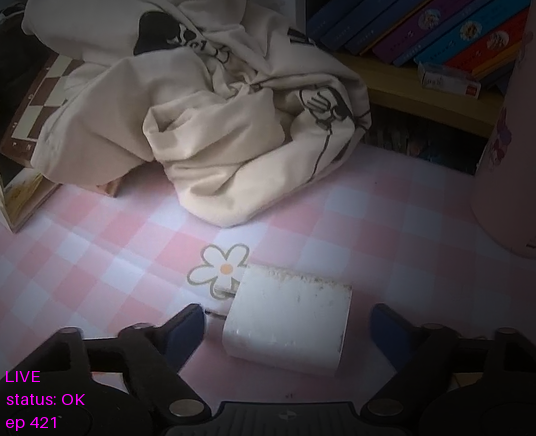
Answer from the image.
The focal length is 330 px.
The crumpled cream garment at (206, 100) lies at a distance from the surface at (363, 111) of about 114 millimetres.
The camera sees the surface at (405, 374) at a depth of 66 millimetres.
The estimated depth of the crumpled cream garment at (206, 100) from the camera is 201 millimetres.
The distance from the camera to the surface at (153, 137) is 200 millimetres.
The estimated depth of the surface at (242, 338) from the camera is 134 millimetres.
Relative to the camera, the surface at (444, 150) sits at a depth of 262 millimetres.
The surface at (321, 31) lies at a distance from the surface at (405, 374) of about 325 millimetres.
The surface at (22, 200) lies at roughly 224 millimetres from the camera.
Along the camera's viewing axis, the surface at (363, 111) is 235 millimetres out.
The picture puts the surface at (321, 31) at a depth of 301 millimetres.
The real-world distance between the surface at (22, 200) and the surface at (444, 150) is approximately 360 millimetres.
